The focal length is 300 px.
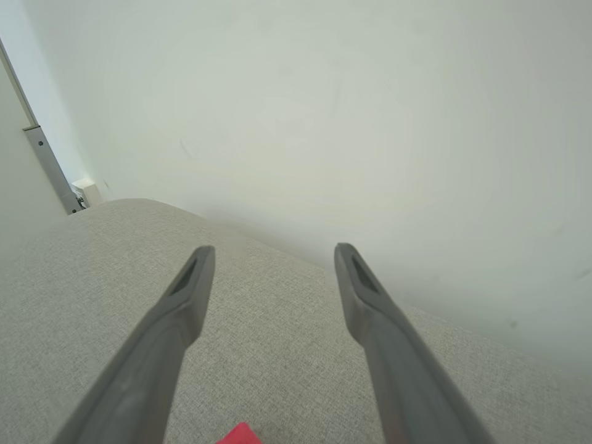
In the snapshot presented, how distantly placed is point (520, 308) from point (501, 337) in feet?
0.17

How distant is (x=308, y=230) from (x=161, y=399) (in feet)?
1.38

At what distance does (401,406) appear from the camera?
0.194 feet

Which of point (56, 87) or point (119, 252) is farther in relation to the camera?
point (56, 87)

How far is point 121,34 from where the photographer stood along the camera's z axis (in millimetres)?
527

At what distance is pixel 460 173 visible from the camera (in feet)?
1.05

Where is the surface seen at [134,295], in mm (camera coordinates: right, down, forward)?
(-148, 67, 266)

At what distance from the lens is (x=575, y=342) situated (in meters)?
0.31

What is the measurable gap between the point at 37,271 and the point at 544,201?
1.736ft

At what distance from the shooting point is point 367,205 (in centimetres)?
39.7

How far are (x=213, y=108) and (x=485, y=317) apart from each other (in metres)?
0.48

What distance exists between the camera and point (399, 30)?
30.3 cm

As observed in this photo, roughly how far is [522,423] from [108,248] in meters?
0.41

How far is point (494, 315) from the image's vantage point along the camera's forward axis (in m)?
0.35

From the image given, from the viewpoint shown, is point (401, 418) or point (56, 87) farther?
point (56, 87)

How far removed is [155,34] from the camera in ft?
1.59

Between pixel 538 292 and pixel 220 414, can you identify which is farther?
pixel 538 292

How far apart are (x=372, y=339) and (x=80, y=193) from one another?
1.03 meters

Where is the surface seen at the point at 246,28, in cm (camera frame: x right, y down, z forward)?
(-6.3, -24.7, 39.9)

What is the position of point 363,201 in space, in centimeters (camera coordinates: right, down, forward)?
(8.8, -2.6, 40.0)

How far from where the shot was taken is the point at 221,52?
436 mm

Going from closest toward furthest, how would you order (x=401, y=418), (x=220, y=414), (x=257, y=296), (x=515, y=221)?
(x=401, y=418) < (x=220, y=414) < (x=257, y=296) < (x=515, y=221)

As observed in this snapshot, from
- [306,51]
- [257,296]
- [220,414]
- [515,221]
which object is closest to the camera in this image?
[220,414]
